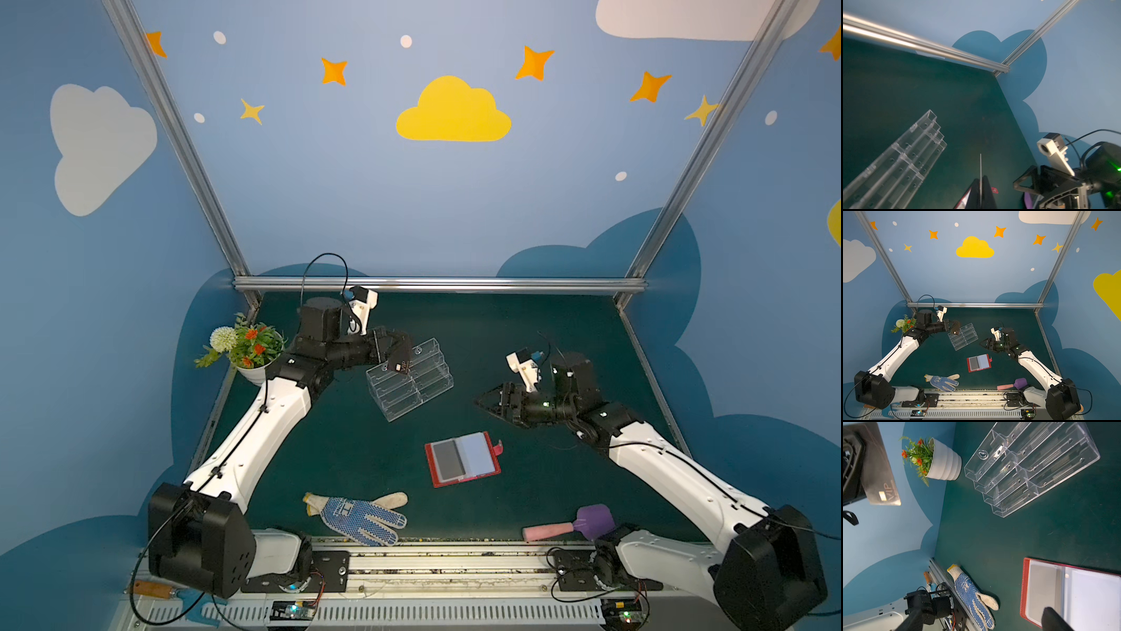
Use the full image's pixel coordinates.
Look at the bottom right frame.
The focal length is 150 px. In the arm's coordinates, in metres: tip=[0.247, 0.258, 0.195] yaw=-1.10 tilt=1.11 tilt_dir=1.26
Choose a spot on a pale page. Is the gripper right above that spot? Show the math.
Pale page: pixel (1093, 607)
Spot straight below the gripper: (1091, 597)
Gap right in the image ≈ 0.001 m
Gap up in the image ≈ -0.011 m
Image right, in the arm's axes = (cos(yaw), sin(yaw)) = (cos(-1.10), sin(-1.10)) = (0.454, -0.891)
Image up, in the arm's axes = (-sin(yaw), cos(yaw)) = (0.891, 0.454)
Move = gap right × image right + gap up × image up = 0.001 × (0.454, -0.891) + (-0.011) × (0.891, 0.454) = (-0.009, -0.006) m
Goal = tip + move = (0.247, 0.258) + (-0.009, -0.006) = (0.238, 0.252) m
Length of the move = √((-0.009)² + (-0.006)²) = 0.011 m
Lined up (within 0.02 m)? 0.011 < 0.02, so yes
